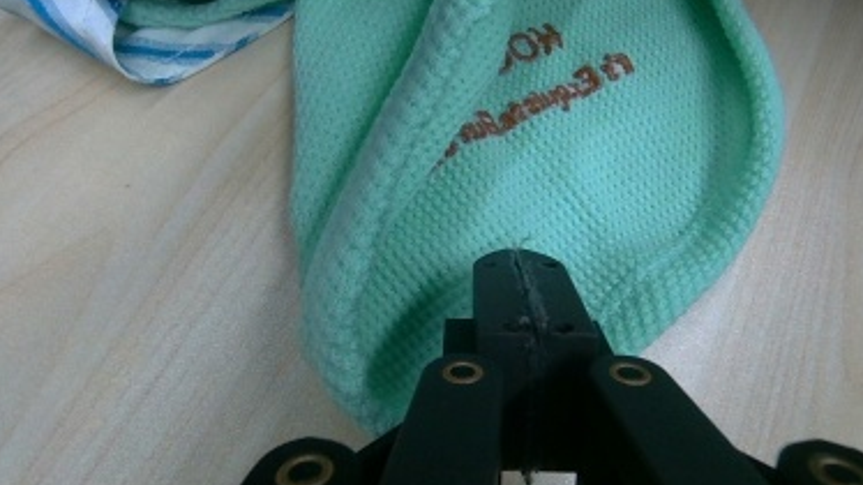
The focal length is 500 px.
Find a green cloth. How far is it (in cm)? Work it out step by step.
Position in the image: (543, 116)
Edge pixels: (291, 207), (760, 207)
Size in the image = 760 - 291 = 469 px
True size ~ 11.8 cm
Distance from the camera = focal length * true size / size in the image = 500 * 11.8 / 469 = 12.6 cm
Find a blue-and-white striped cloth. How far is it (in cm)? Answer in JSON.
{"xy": [155, 56], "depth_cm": 12.0}
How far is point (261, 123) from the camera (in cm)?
12.1
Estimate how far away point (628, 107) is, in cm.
13.6
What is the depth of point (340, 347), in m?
0.085
